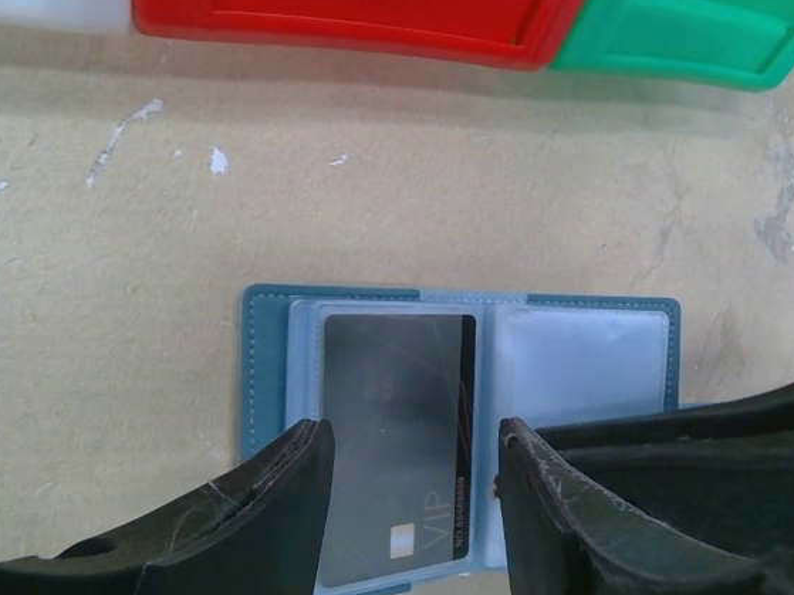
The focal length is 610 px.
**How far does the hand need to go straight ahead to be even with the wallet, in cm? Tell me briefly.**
Estimated 3.4 centimetres.

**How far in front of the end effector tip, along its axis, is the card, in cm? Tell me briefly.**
Roughly 2.9 centimetres.

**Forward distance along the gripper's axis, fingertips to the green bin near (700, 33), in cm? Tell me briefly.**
13.8 centimetres ahead.

